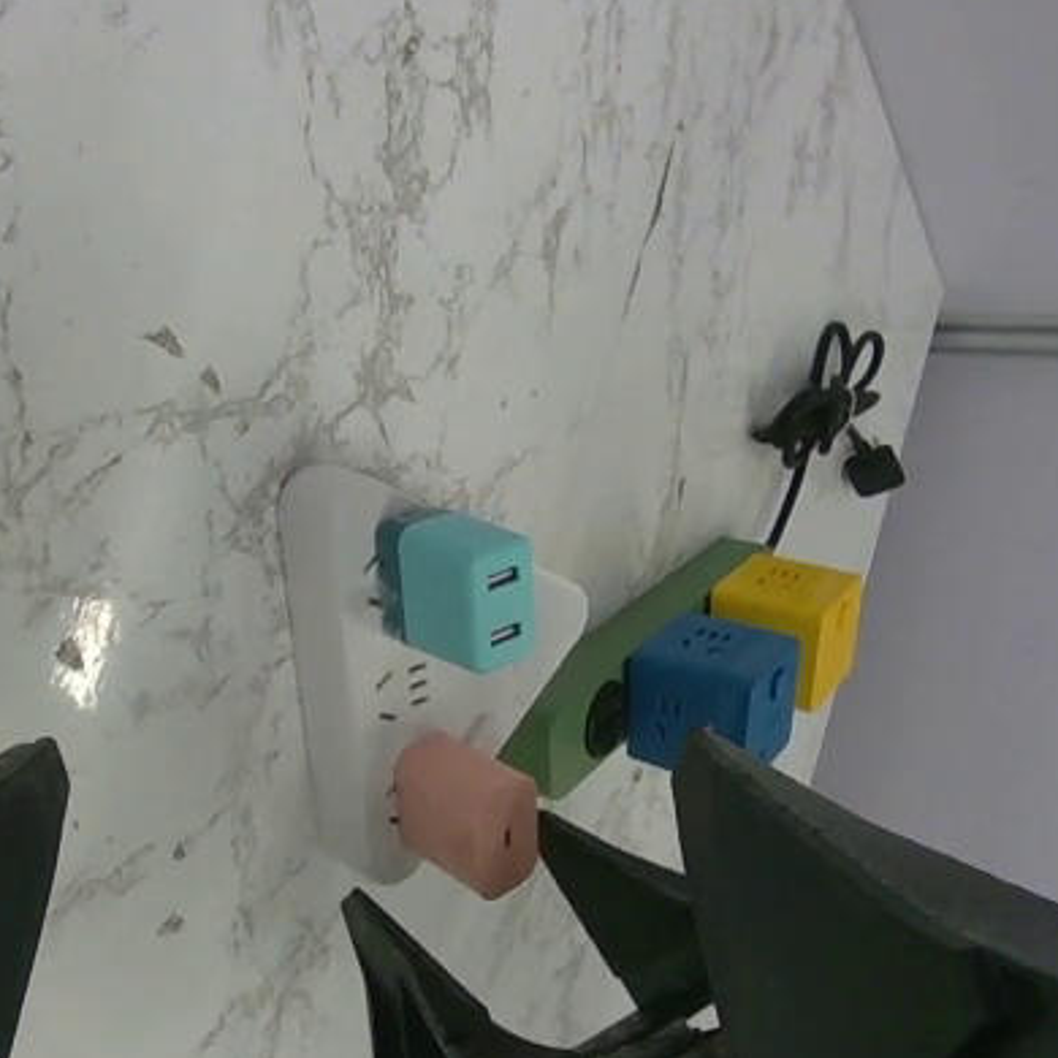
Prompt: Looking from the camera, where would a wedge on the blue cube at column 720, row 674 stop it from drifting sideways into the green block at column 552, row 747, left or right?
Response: Left.

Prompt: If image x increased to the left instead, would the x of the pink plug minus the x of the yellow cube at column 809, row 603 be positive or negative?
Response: Positive.

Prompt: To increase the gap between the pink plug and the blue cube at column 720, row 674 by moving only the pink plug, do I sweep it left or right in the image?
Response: Left.

